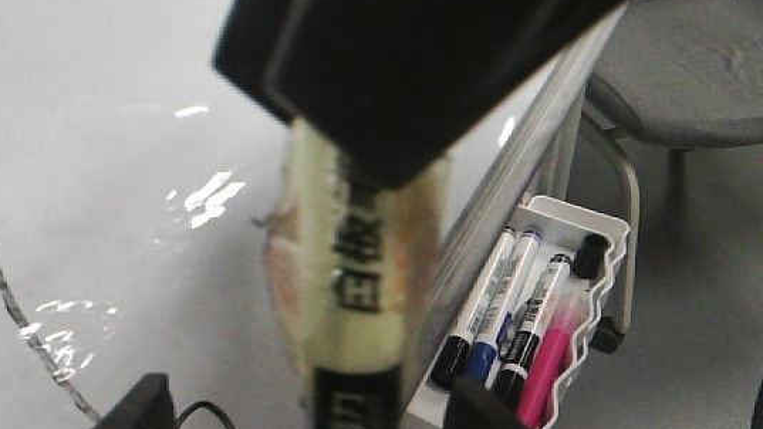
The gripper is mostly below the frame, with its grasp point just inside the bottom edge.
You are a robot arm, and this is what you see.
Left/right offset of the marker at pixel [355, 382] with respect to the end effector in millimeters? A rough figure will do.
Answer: 6 right
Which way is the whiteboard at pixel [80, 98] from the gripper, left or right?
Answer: left
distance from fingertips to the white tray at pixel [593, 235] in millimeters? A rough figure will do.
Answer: 446
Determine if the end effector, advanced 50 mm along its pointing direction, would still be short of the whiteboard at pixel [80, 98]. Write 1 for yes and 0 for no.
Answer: 1
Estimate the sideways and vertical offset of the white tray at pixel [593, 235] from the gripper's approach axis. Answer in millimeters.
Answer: 212 right, 113 down
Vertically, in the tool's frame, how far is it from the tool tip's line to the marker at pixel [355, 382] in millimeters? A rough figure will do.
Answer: 18 up
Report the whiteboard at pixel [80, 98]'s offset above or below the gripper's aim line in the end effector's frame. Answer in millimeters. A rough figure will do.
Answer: 35 up
